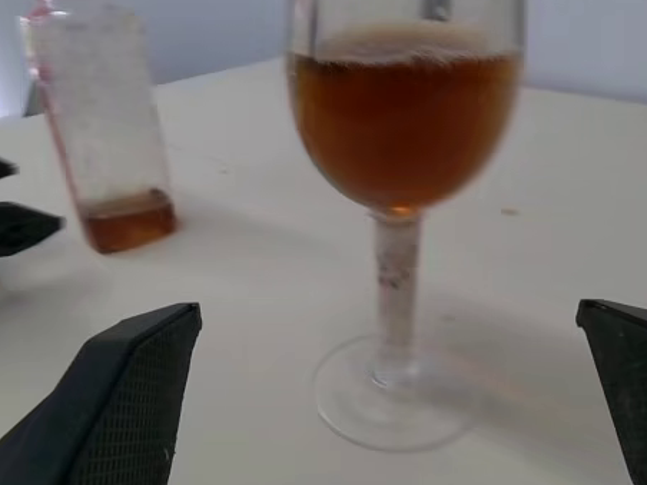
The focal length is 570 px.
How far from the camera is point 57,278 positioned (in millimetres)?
319

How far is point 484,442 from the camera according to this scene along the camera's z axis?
0.663 feet

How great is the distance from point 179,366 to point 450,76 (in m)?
0.104

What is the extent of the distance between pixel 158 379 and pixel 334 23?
11.1cm

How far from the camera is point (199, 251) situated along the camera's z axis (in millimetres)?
347

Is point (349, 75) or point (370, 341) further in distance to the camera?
point (370, 341)

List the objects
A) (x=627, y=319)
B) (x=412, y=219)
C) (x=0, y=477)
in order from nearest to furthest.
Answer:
(x=0, y=477)
(x=627, y=319)
(x=412, y=219)

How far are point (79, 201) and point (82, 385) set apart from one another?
294 mm

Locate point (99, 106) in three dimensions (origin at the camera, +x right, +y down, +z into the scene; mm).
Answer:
(-126, -76, 321)

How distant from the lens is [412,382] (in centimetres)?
23.2

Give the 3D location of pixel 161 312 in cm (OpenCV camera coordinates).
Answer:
(-2.6, 1.1, 9.0)

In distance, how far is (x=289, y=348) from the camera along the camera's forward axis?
25.4 centimetres

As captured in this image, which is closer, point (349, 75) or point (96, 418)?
point (96, 418)

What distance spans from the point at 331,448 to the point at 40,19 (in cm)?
25.6

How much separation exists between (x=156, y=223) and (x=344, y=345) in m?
0.168

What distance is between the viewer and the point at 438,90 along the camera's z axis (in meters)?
0.151

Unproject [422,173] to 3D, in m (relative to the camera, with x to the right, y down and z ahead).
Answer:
(0.029, -0.020, 0.165)

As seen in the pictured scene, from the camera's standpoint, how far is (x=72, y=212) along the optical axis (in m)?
0.404

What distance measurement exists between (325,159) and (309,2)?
0.145 feet

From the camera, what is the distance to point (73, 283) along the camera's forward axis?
12.30 inches

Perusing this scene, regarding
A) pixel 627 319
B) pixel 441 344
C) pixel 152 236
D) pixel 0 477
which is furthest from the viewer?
pixel 152 236

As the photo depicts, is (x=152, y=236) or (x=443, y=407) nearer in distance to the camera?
(x=443, y=407)

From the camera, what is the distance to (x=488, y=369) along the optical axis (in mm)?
237
